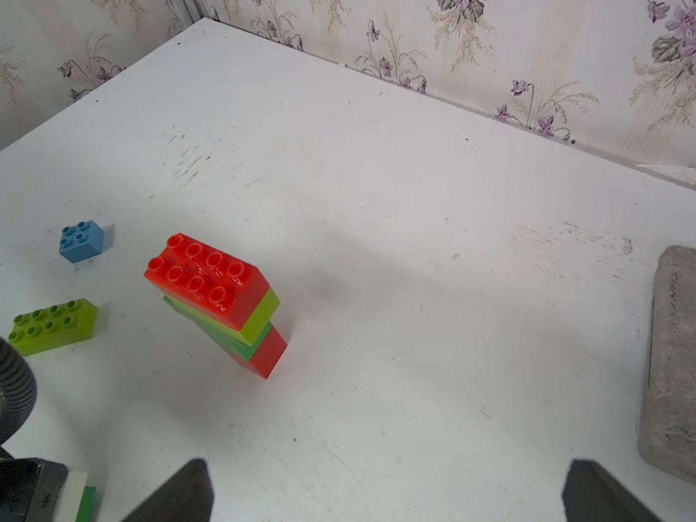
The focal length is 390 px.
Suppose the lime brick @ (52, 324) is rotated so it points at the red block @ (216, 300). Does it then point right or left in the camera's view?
right
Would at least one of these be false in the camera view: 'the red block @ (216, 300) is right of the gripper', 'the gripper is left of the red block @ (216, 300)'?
yes
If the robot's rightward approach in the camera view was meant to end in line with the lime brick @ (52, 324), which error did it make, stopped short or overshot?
overshot
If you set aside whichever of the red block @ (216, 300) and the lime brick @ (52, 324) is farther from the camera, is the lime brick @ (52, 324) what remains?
no
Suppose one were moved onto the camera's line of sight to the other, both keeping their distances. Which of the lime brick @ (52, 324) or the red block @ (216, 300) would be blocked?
the lime brick
